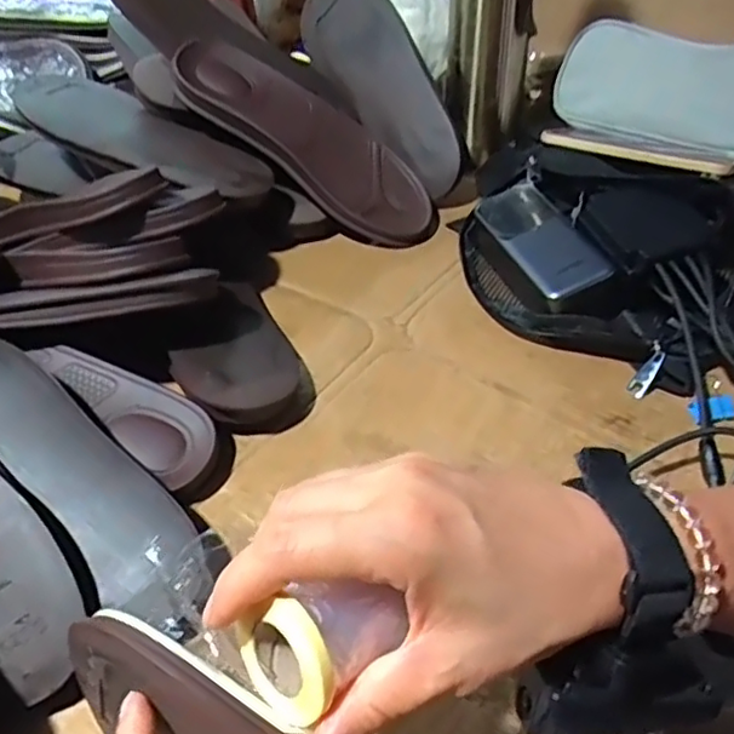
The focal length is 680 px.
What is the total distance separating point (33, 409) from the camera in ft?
1.30

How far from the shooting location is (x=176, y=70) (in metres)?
0.59

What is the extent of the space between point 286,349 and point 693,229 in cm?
31.2

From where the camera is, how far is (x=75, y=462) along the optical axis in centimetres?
38.4

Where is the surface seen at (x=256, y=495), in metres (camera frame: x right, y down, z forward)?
(-0.068, 0.079, 0.419)

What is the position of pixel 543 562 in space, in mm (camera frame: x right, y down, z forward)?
(59, 65, 228)

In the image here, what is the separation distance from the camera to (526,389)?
0.48 metres

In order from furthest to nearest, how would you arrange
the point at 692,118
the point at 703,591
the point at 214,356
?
the point at 692,118 → the point at 214,356 → the point at 703,591

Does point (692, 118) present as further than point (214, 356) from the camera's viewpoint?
Yes

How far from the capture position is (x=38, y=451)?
0.39m

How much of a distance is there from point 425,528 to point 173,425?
0.858 ft

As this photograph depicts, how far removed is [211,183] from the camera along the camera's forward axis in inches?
22.08

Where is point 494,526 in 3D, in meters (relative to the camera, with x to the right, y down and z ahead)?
(0.043, 0.053, 0.228)

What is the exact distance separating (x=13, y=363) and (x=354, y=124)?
38.1 cm

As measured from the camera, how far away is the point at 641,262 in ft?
1.58

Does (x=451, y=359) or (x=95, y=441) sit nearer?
(x=95, y=441)

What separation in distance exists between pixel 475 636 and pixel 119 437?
280 mm

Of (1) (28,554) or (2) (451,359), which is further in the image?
(2) (451,359)

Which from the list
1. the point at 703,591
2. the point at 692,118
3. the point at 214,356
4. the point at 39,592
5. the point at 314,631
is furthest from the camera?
the point at 692,118

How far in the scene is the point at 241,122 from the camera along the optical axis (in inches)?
23.24

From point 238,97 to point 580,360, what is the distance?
367mm

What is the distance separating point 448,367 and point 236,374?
15.4 cm

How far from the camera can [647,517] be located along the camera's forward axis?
251mm
